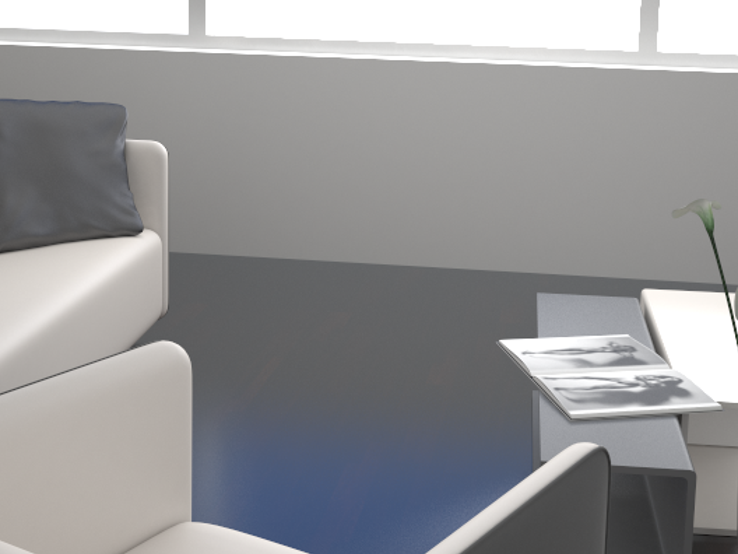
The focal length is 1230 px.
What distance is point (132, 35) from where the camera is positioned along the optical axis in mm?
5400

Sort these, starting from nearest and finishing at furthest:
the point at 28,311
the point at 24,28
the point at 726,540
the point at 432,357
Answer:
the point at 726,540 → the point at 28,311 → the point at 432,357 → the point at 24,28

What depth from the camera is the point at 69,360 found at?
3.28 meters

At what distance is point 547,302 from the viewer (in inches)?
139

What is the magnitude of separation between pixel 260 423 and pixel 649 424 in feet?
4.03

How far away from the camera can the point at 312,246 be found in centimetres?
528

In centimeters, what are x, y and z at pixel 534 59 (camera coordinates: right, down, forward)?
(70, -92, 514)

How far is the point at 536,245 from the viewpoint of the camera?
5.12 m

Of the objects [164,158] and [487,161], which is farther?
[487,161]

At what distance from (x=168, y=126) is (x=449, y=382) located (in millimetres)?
2062

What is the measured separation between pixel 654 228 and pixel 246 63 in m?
1.83

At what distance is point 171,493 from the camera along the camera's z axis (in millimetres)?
1986

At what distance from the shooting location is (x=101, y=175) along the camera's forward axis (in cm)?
392

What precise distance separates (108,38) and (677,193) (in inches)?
101

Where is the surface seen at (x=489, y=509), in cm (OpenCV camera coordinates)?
(13, 26, 139)

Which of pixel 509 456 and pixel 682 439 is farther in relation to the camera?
pixel 509 456

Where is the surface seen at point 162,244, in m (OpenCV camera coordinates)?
(-0.68, -0.11, 4.12)

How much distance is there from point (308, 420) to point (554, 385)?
920 mm

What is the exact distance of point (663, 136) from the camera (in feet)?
16.2

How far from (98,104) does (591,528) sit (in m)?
2.85

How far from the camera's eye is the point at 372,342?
13.7 feet

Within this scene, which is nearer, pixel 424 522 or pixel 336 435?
pixel 424 522

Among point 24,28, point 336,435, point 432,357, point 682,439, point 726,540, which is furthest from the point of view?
point 24,28
